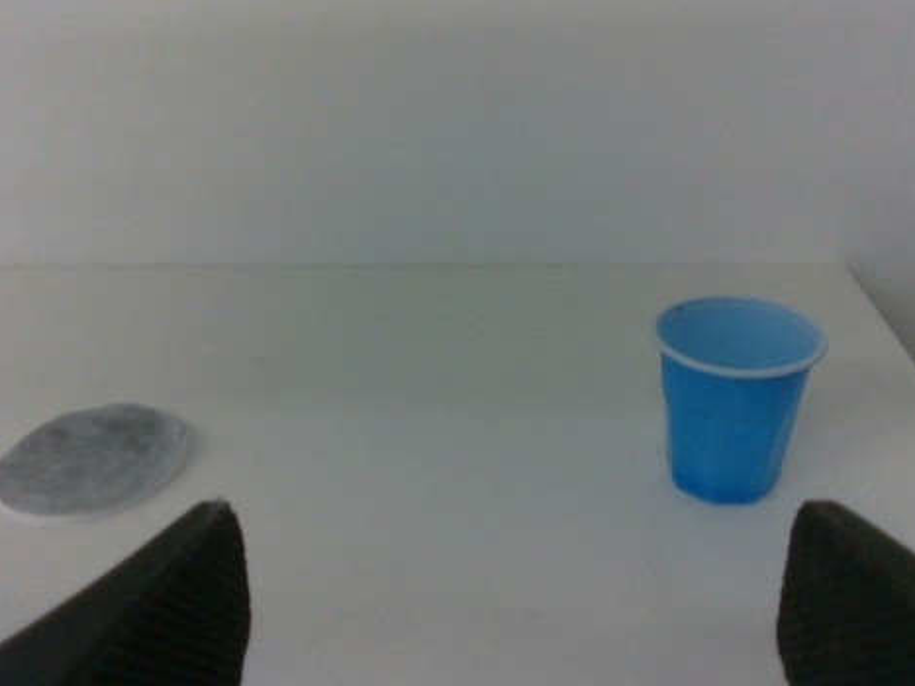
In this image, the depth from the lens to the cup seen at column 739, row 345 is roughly 403 mm.
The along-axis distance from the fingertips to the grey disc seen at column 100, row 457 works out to 290 mm.
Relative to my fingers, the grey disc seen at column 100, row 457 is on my left.
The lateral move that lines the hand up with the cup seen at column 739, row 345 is 117 mm to the right.
